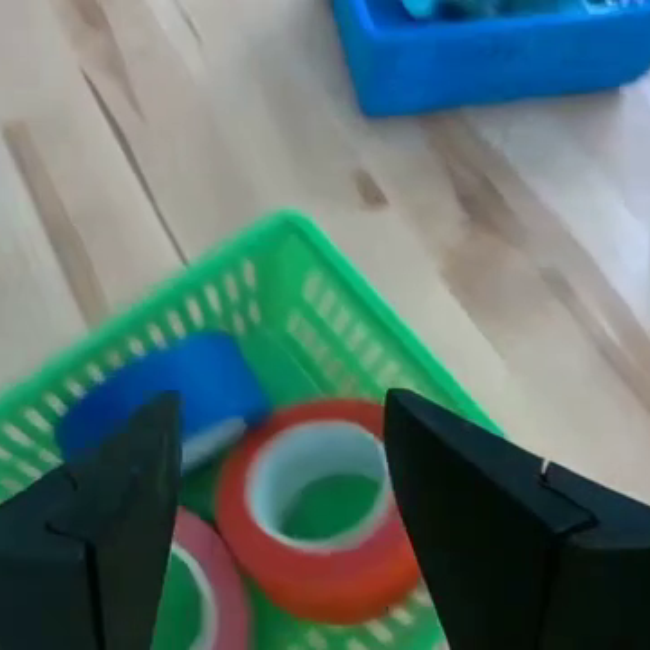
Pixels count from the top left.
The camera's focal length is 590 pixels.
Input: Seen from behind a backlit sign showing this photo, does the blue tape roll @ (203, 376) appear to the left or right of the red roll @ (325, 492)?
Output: right
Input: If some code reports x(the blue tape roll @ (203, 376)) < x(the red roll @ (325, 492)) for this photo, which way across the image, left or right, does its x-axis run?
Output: right
